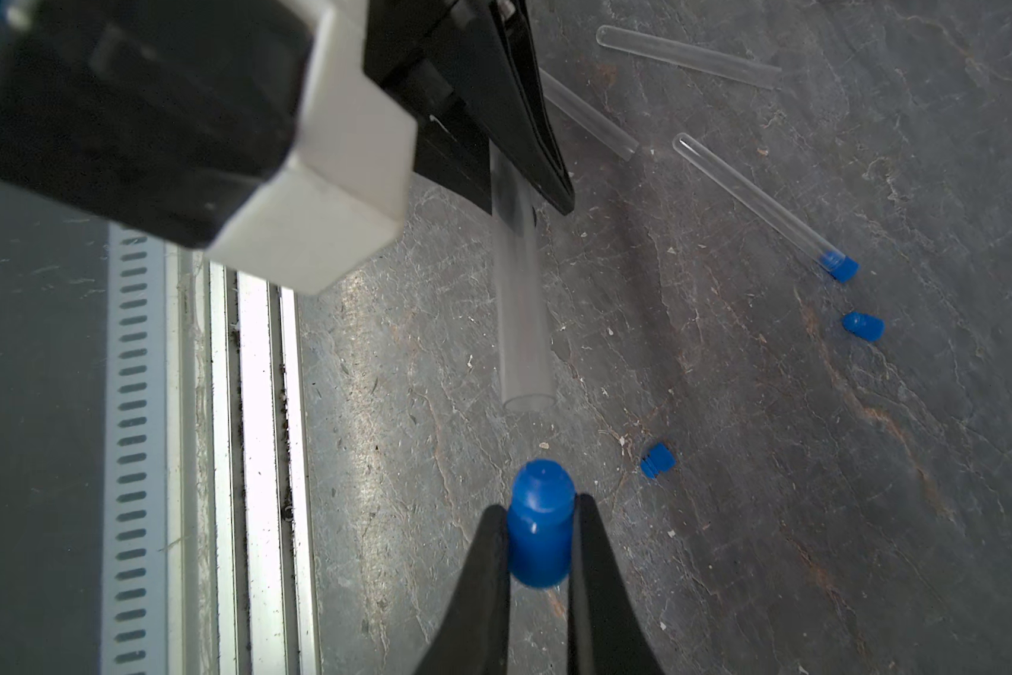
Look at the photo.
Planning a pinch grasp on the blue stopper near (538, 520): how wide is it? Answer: 15 millimeters
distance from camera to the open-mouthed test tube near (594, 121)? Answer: 321 millimeters
